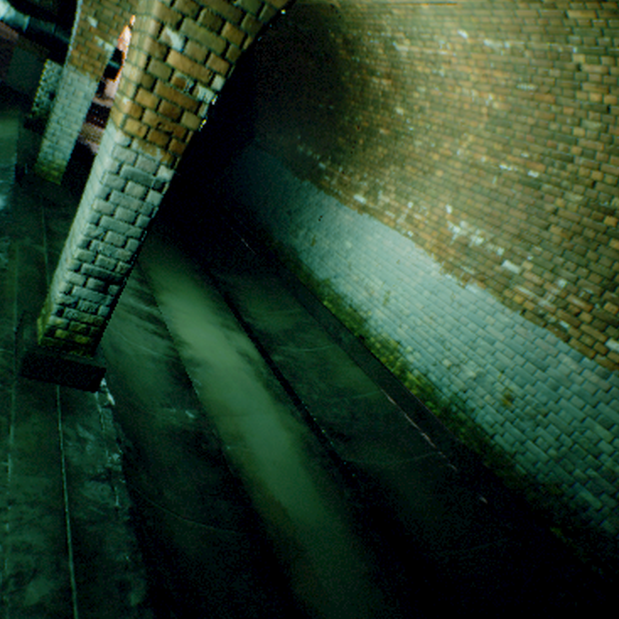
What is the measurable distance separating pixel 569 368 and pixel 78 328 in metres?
4.91

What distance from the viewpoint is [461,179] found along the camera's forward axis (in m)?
7.78

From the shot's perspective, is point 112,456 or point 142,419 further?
point 142,419

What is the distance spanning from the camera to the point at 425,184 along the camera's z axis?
8.36m

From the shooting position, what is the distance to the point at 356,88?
9706 mm

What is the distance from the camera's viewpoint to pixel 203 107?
345 centimetres

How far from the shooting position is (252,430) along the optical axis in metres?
5.78

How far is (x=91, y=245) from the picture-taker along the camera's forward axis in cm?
355

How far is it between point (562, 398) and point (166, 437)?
13.4 ft

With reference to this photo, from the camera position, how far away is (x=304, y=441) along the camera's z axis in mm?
6227

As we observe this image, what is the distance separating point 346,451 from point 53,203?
5.51 metres

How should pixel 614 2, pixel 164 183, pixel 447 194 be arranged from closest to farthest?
pixel 164 183, pixel 614 2, pixel 447 194

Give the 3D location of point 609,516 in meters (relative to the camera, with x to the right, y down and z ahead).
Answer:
(2.68, 1.91, 5.37)

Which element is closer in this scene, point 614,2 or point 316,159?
point 614,2

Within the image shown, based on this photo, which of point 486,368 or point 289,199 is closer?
point 486,368

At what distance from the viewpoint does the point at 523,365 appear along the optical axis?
6.45m

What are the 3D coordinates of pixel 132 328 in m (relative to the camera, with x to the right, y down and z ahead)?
(-2.07, 0.22, 6.03)

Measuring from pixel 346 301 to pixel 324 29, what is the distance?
15.4 ft

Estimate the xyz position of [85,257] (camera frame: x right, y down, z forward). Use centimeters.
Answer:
(-156, -36, 357)

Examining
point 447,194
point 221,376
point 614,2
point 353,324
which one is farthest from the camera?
point 353,324

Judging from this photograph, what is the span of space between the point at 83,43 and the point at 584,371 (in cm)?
731

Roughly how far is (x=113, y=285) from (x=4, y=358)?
1018mm

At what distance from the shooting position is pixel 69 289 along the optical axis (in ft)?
11.9
